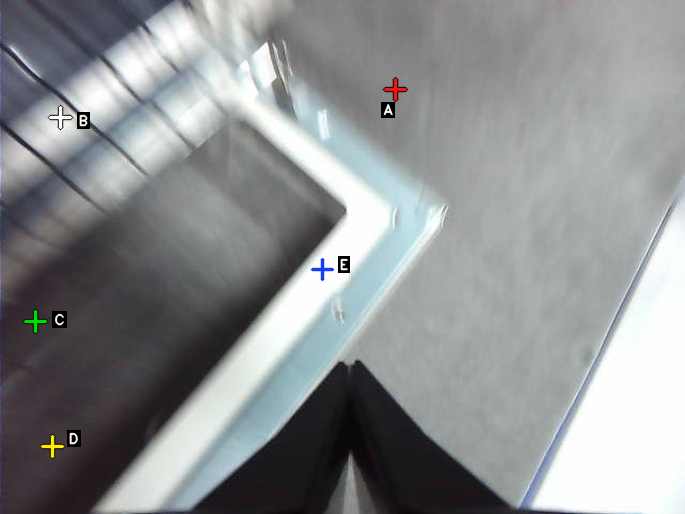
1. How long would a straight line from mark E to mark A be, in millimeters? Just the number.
162
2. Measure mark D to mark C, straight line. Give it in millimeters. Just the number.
60
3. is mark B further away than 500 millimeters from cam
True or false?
false
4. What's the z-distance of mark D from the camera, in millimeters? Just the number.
229
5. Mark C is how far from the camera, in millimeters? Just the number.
241
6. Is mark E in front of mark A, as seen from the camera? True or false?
true
